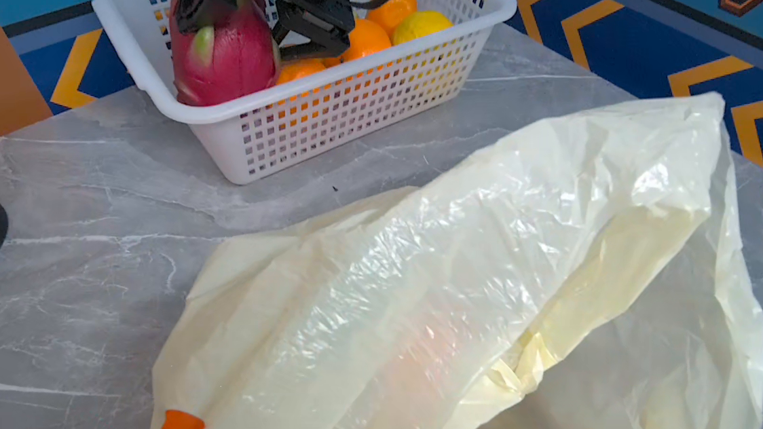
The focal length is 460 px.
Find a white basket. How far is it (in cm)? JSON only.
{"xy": [322, 134], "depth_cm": 43.4}
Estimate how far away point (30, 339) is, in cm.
33.7
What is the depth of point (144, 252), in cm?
38.6
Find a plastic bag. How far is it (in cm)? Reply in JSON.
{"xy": [463, 269], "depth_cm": 15.5}
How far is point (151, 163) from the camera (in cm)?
44.5
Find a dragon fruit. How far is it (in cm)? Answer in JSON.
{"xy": [224, 65], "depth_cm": 34.1}
